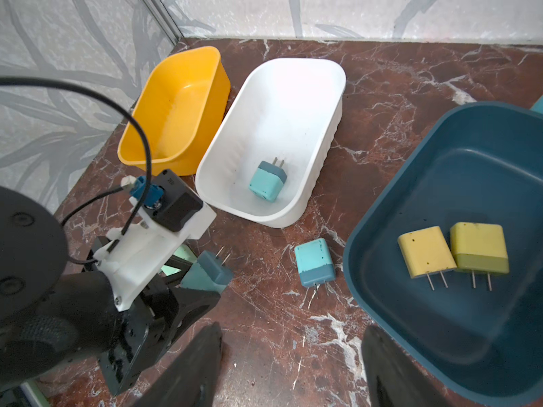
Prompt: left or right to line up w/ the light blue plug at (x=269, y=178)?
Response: left

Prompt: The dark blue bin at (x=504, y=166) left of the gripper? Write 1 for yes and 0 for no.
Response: 0

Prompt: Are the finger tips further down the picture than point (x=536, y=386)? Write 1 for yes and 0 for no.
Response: 0

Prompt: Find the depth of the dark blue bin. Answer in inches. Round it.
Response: 11 inches

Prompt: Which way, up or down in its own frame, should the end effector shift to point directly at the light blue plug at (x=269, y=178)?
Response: down

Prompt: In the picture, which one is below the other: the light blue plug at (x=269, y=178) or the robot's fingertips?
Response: the robot's fingertips

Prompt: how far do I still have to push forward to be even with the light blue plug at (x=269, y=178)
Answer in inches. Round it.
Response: 10 inches

